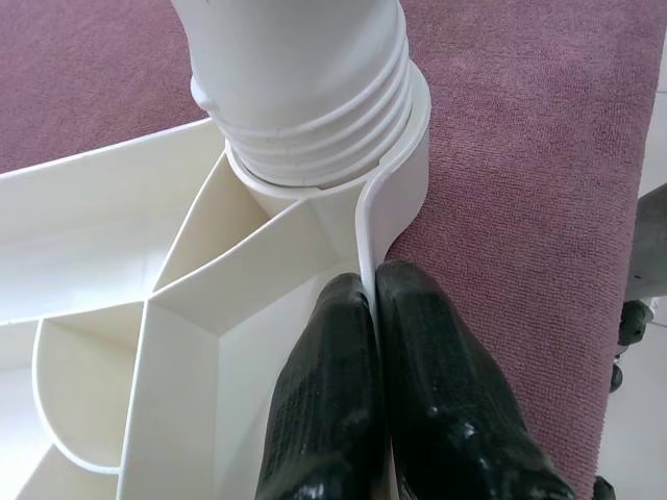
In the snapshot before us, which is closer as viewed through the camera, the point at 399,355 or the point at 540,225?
the point at 399,355

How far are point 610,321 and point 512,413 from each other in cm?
8.6

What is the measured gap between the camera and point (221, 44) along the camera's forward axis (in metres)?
0.086

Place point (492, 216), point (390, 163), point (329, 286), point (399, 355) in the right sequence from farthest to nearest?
point (492, 216) → point (390, 163) → point (329, 286) → point (399, 355)

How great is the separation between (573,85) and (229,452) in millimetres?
183

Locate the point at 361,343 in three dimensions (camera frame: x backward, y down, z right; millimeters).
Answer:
(-67, 15, 4)

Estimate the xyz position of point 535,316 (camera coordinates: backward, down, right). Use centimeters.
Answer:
(-12.9, 2.0, 6.1)

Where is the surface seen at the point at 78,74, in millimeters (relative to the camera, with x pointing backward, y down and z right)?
(-271, -112, -165)

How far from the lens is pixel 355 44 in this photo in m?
0.088

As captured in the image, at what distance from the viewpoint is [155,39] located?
262mm

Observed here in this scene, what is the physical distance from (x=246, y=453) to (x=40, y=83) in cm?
28.3

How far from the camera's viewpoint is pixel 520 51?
0.179 metres

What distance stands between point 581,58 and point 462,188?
0.252 feet

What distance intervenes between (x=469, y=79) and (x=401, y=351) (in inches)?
5.91

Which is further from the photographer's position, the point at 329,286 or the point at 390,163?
the point at 390,163

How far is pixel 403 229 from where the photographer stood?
151mm

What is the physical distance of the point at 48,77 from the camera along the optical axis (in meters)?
0.280

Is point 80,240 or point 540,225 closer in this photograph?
point 540,225

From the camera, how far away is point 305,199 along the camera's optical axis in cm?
11.9

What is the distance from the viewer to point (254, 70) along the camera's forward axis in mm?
89

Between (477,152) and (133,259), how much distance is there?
0.508 feet

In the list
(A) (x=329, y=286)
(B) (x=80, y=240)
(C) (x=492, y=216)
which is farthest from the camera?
(B) (x=80, y=240)

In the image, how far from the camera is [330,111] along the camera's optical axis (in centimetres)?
9.7
